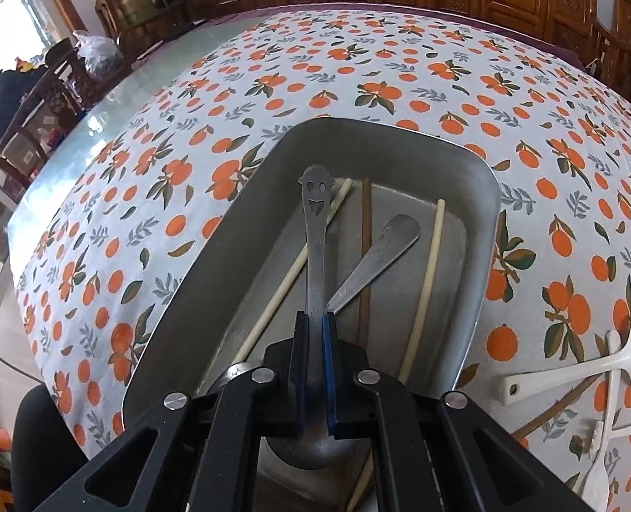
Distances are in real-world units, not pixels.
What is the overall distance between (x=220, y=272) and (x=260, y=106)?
0.212m

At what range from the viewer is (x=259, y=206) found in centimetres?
15.2

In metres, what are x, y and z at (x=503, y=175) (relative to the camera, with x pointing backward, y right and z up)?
(-0.176, 0.147, 0.063)

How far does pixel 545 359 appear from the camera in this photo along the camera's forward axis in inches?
4.55

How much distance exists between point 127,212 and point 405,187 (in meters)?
0.254

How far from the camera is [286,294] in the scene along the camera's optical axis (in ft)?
0.535

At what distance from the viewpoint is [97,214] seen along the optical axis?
0.247m

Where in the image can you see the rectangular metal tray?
(476,291)

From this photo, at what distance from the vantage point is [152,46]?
1054 mm

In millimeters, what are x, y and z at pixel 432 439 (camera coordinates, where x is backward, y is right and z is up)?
(-64, 34, -54)

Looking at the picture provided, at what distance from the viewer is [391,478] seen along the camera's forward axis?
0.043 metres

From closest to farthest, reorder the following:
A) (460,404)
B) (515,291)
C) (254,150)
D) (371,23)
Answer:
(460,404)
(515,291)
(254,150)
(371,23)

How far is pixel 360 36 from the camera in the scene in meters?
0.333

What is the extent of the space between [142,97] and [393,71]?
442 mm

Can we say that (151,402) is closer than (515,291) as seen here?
Yes

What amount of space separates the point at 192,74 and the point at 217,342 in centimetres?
45.7

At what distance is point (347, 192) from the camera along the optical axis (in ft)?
0.611

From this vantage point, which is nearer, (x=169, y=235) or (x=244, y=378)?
(x=244, y=378)
